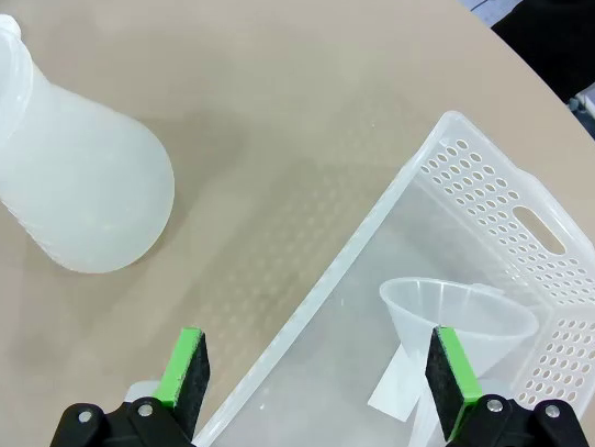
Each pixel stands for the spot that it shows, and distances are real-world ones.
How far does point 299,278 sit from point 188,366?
15.5 centimetres

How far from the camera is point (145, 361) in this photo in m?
0.240

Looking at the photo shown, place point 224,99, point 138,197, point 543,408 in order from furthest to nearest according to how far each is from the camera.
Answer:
point 224,99, point 138,197, point 543,408

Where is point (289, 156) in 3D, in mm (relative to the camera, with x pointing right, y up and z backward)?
(-6, 46, -273)

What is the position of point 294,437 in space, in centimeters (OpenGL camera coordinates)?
(-0.3, -14.7, -24.7)

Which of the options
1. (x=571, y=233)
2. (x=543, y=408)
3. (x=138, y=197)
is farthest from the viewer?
(x=571, y=233)

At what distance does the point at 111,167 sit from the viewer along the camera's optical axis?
170 millimetres

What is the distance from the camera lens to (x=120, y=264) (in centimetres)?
23.1

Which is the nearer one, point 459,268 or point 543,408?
point 543,408

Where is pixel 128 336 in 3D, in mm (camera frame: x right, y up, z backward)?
(-112, -75, -240)

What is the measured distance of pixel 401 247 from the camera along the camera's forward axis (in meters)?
0.277

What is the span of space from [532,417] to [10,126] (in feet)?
0.547

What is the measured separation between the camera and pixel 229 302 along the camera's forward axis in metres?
0.254

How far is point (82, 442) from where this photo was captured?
74 mm

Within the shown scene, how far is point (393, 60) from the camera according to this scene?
0.297m

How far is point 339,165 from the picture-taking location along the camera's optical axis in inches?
10.94

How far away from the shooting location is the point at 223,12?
0.922ft

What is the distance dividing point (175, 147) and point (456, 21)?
272 mm

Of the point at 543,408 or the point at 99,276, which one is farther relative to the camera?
the point at 99,276

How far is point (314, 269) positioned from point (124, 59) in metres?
0.210

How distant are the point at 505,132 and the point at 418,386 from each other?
22.2 centimetres

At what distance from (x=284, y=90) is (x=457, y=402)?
0.239 metres

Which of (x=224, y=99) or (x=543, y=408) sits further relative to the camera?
(x=224, y=99)
